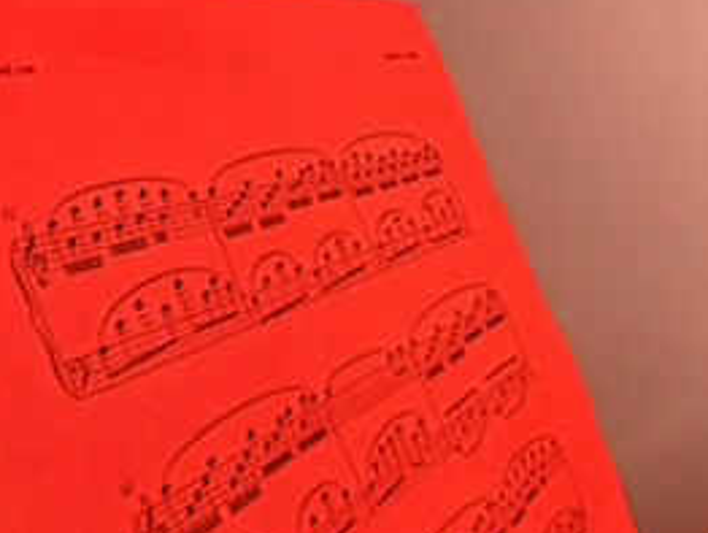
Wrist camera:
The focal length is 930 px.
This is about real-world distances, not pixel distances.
<question>Can you estimate how far the spot at pixel (4, 396) is from the spot at pixel (217, 363)? Roughly is fine.</question>
<answer>Around 0.05 meters.</answer>
<question>Can you estimate how far the spot at pixel (22, 510) is from the spot at pixel (220, 101)? Roughly is fine.</question>
<answer>Around 0.10 meters.</answer>
<question>Can you estimate how far the spot at pixel (263, 44) is from the spot at pixel (168, 447)? Roughly is fine.</question>
<answer>Around 0.10 meters.</answer>
<question>From the camera, how far is the spot at pixel (263, 44)? Roughly is fine.</question>
<answer>Around 0.21 meters.</answer>
